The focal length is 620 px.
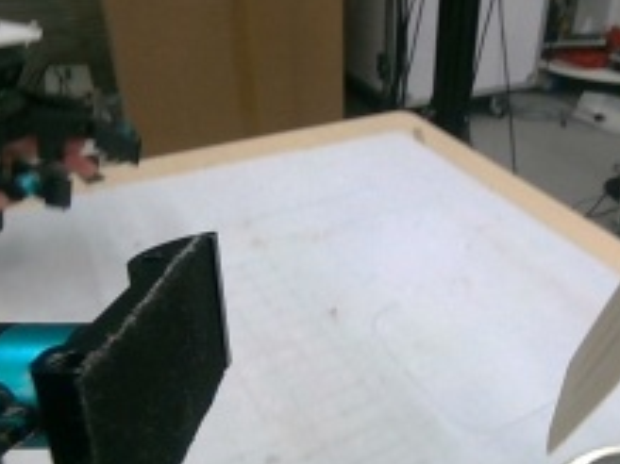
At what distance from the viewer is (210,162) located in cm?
77.6

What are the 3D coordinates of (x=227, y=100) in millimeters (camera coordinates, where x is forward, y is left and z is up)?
(2082, 259, 430)

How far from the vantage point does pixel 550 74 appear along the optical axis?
2773 mm

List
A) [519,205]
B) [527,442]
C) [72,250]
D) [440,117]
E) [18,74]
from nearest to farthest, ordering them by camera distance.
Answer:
[527,442], [18,74], [72,250], [519,205], [440,117]

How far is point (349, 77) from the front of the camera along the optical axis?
2.600 meters

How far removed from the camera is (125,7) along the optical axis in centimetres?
187.3

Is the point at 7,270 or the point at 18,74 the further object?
the point at 7,270

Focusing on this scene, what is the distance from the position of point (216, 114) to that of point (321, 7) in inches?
19.31

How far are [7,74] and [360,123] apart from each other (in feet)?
1.617

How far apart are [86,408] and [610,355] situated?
23.9 centimetres

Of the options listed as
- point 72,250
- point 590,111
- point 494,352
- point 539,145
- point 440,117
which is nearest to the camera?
point 494,352

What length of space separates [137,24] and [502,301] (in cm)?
169.1

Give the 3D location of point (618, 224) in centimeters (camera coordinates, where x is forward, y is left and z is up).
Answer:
(175.1, -93.3, 2.2)

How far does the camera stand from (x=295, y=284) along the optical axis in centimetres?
53.0

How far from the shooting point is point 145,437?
0.074 metres

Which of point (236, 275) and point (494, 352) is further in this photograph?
point (236, 275)

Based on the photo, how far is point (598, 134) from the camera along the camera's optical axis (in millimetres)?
2365

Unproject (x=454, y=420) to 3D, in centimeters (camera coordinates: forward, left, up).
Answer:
(39.2, -9.5, -12.3)

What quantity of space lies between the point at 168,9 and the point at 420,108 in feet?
3.135

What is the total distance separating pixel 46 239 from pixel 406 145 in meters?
0.412

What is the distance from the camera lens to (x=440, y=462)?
0.365 meters

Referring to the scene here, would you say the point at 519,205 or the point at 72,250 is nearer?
the point at 72,250

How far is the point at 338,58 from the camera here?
2.135m
